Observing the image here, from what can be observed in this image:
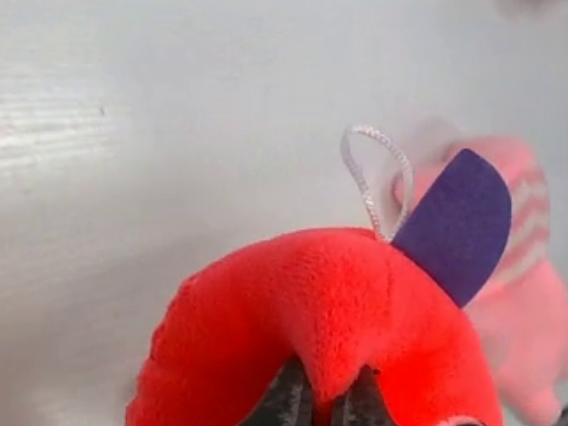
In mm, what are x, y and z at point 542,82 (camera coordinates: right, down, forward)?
(215, -109, 573)

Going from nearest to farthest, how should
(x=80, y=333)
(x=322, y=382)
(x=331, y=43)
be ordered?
(x=322, y=382), (x=80, y=333), (x=331, y=43)

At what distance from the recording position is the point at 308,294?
0.14 meters

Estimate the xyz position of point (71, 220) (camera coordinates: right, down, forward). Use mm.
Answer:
(-93, 4, 320)

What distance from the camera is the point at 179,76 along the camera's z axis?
1.174 feet

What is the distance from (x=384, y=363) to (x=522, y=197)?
318 mm

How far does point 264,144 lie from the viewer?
38.8cm

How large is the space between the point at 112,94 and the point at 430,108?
23.0cm

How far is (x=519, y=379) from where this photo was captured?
1.391 feet

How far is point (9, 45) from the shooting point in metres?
0.31

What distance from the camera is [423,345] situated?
0.14 metres

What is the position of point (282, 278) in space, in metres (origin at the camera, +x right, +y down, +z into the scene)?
(0.000, 0.014, 0.142)

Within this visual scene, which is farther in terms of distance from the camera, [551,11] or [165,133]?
[551,11]

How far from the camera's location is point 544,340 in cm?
43.1

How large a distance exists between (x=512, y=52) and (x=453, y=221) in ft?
1.37

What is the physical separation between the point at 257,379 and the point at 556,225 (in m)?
0.51

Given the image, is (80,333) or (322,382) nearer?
(322,382)

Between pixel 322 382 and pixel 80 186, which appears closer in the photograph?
pixel 322 382

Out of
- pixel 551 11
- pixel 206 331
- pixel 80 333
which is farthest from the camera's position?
pixel 551 11

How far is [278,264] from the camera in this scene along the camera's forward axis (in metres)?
0.14

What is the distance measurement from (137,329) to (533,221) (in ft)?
0.82

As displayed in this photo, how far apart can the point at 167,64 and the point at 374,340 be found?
0.826 feet

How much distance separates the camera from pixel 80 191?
324 mm
